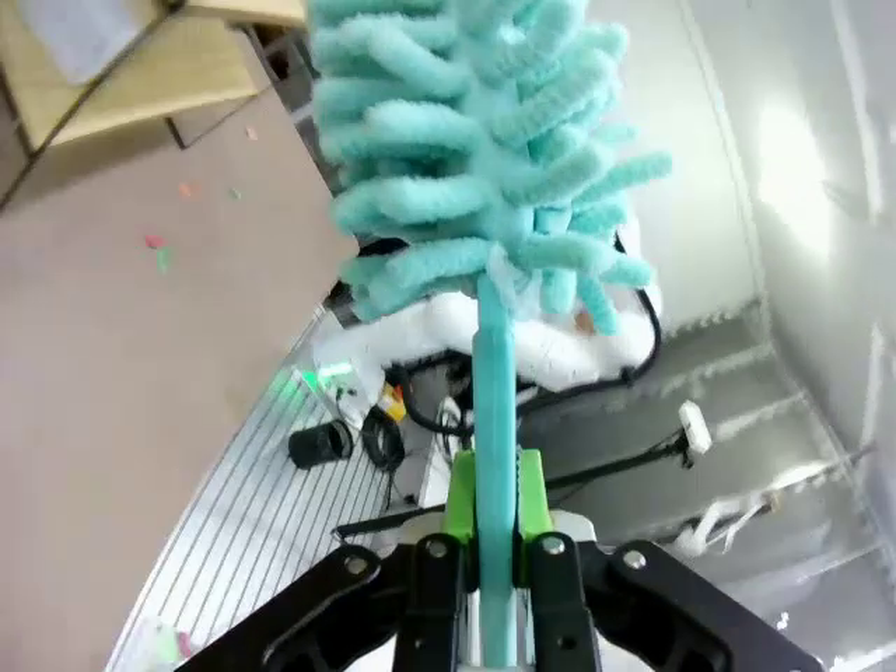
Physically, the black cup at column 322, row 444 is about 4.9 inches in length.
Width-wise, the black cup at column 322, row 444 comes in at 2.6 inches.
